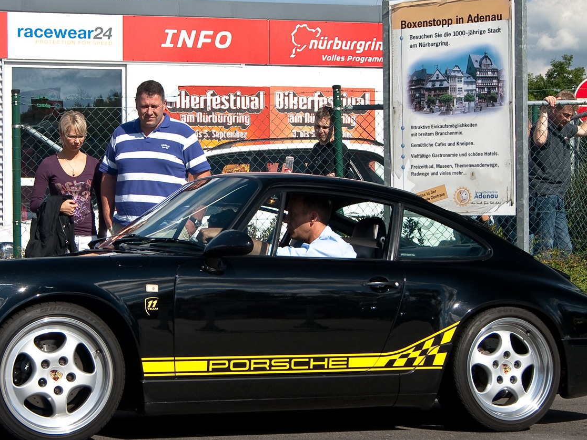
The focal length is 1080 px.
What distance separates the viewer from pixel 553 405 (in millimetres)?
7357

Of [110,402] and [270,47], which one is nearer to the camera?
[110,402]

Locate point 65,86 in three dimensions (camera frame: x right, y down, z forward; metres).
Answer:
(-3.89, -2.28, 18.14)

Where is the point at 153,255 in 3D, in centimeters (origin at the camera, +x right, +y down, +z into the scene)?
(-71, 18, 543)

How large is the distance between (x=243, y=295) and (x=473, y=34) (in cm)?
470

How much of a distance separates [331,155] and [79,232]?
2.61m

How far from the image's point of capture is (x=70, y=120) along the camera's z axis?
8491 millimetres

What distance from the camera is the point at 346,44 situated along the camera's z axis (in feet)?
63.5

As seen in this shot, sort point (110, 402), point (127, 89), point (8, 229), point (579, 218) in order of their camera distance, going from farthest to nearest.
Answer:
1. point (127, 89)
2. point (8, 229)
3. point (579, 218)
4. point (110, 402)

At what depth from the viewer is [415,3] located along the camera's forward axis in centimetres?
952

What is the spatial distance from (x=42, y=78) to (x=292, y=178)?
42.3 feet

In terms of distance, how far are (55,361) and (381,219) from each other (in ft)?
6.60

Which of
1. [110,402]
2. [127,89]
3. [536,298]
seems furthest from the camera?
[127,89]

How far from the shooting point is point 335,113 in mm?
9903

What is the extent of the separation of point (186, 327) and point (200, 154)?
2.94 meters

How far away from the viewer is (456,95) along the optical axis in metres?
9.38

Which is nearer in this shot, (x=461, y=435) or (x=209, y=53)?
(x=461, y=435)

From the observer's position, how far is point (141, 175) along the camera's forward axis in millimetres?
7827

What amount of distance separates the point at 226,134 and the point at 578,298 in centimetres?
1275

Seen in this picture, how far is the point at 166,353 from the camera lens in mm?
5267

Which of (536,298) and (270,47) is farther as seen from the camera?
(270,47)

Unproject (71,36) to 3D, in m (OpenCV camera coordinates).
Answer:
(-3.74, -3.11, 17.91)

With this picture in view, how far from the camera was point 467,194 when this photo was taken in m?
9.36
